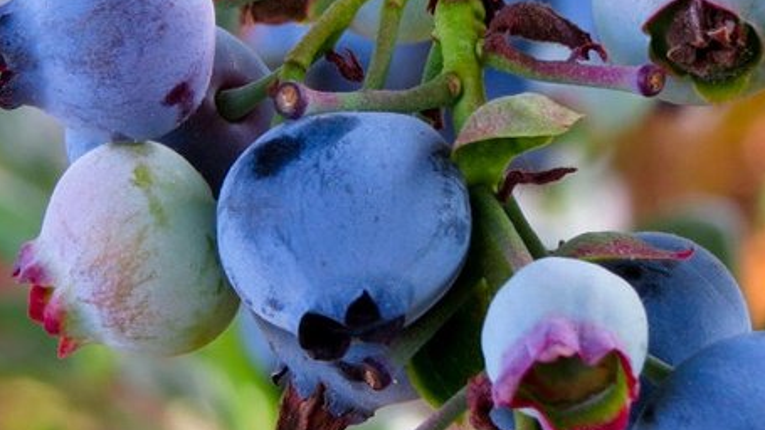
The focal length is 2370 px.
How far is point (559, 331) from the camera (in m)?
0.12
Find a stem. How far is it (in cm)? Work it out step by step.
Pixel: (365, 98)
Endpoints: (274, 101), (459, 93)
Span in the image = √((459 - 274)² + (101 - 93)²) = 185 px
Real span ≈ 1.1 cm
Depth = focal length × real span / span in the image = 2370 × 1.1 / 185 = 14.1 cm
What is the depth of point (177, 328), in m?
0.14
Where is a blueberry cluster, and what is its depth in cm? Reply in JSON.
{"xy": [466, 267], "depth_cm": 14.0}
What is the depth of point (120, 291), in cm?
13.8
